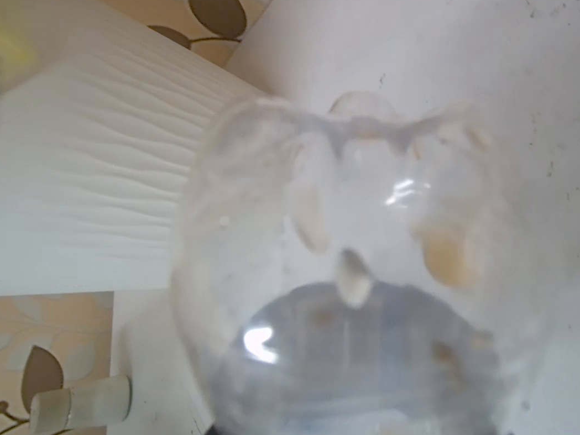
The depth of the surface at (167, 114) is 30.4 centimeters.
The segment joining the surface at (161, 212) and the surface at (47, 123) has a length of 9.1 centimeters.
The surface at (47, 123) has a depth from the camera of 25.6 centimeters.
